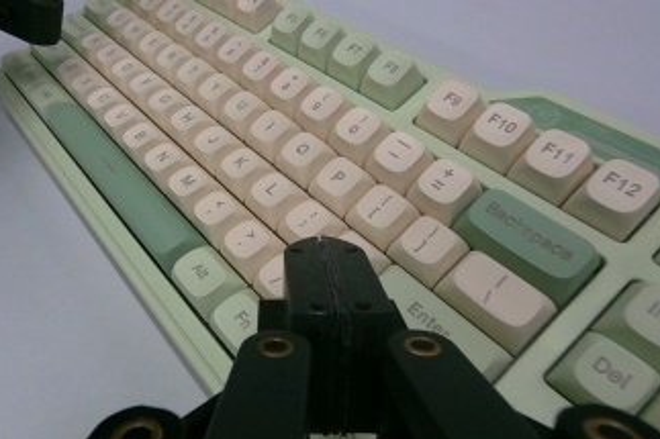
Give the depth of the wide green key @ column 505, row 229 relative to the camera.
roughly 0.126 m
will need to grip the wide green key @ column 505, row 229, how wide is it
roughly 0.018 m
